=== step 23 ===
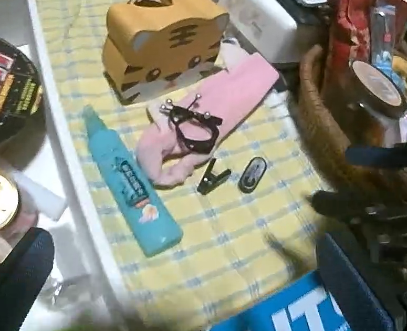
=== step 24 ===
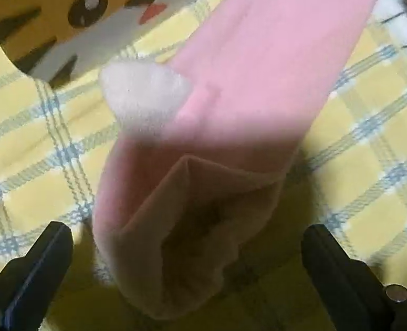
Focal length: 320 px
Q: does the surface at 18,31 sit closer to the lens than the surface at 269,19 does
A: Yep
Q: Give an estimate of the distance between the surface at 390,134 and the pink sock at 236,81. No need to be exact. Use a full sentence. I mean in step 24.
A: Taking depth into account, the surface at 390,134 and the pink sock at 236,81 are 88mm apart.
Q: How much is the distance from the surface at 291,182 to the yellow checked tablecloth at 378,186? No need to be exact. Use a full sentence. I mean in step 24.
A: Going straight from the surface at 291,182 to the yellow checked tablecloth at 378,186 covers 47mm.
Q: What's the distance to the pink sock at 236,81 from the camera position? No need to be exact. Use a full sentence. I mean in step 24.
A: The pink sock at 236,81 lies at roughly 140mm from the camera.
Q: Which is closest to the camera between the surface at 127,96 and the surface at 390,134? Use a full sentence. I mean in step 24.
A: Depth-wise, of the surface at 127,96 and the surface at 390,134, the nearer is the surface at 127,96.
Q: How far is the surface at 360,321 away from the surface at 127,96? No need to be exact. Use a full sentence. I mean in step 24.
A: Going straight from the surface at 360,321 to the surface at 127,96 covers 115mm.
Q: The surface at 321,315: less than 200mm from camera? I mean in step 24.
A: Yep
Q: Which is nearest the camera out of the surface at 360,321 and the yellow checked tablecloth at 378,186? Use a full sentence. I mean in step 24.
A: In the comparison between the surface at 360,321 and the yellow checked tablecloth at 378,186, the closer to the camera is the surface at 360,321.
